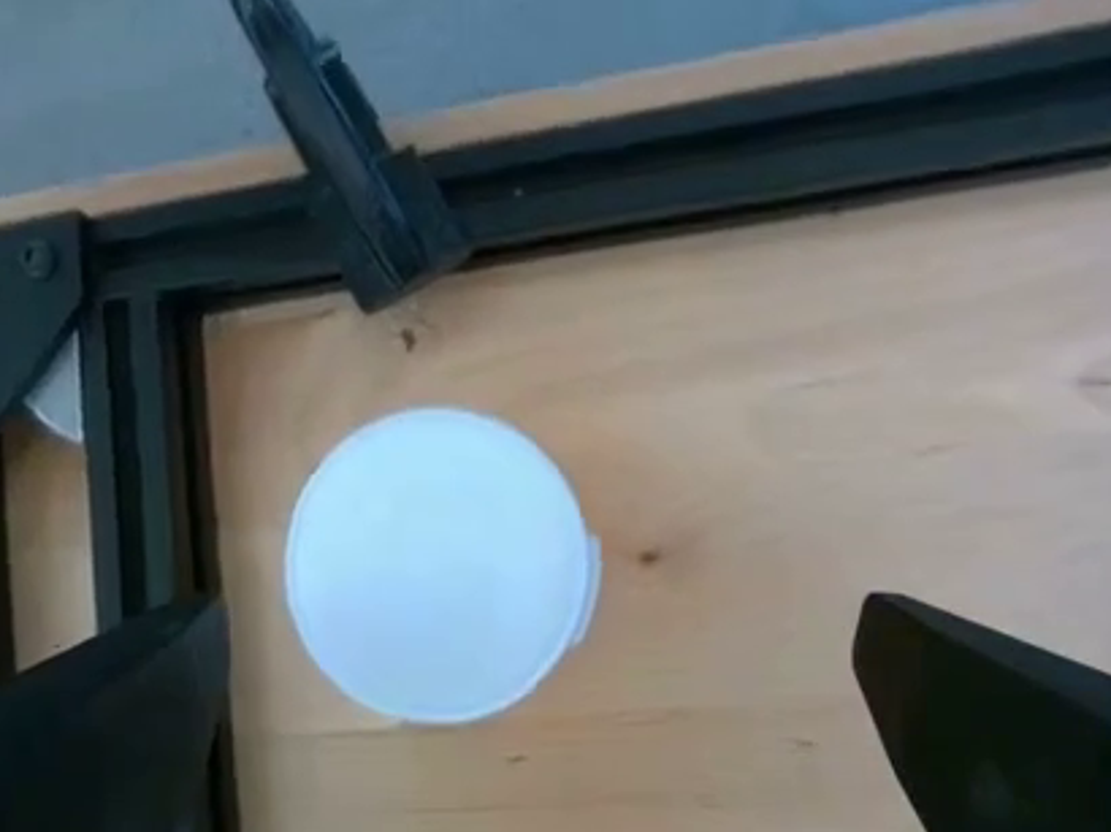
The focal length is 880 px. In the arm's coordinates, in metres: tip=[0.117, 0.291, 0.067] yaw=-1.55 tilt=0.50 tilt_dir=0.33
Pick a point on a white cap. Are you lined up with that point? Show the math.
White cap: at (440, 543)
Where the gripper would land: (545, 643)
Error right in the image ~ -0.015 m
Error up in the image ~ 0.013 m
Image right, in the arm's axes = (cos(yaw), sin(yaw)) = (cos(-1.55), sin(-1.55)) = (0.021, -1.000)
Image up, in the arm's axes = (-sin(yaw), cos(yaw)) = (1.000, 0.021)
Move = error right * image right + error up * image up = -0.015 * (0.021, -1.000) + 0.013 * (1.000, 0.021) = (0.013, 0.015) m
Goal = tip + move = (0.117, 0.291) + (0.013, 0.015) = (0.130, 0.306) m
Distance to move = sqrt(0.013**2 + 0.015**2) = 0.01985 m
Lined up (within 0.02 m)? 0.01985 < 0.02, so yes
